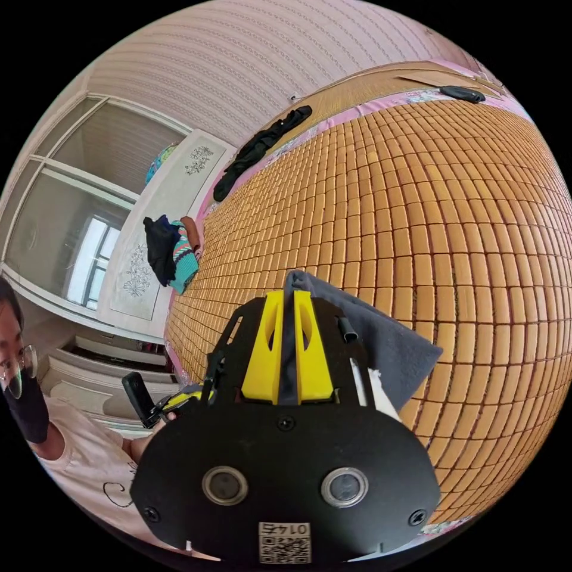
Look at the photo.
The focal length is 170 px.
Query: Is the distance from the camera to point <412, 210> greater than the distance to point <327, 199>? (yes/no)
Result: no
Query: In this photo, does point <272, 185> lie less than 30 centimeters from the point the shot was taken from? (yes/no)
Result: no
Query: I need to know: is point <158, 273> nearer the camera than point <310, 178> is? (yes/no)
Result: no
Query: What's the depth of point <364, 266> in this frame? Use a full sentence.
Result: The depth of point <364, 266> is 19.8 centimeters.
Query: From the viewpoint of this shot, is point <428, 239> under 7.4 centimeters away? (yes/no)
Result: no
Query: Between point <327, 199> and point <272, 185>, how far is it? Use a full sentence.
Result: Taking depth into account, point <272, 185> and point <327, 199> are 26.0 centimeters apart.
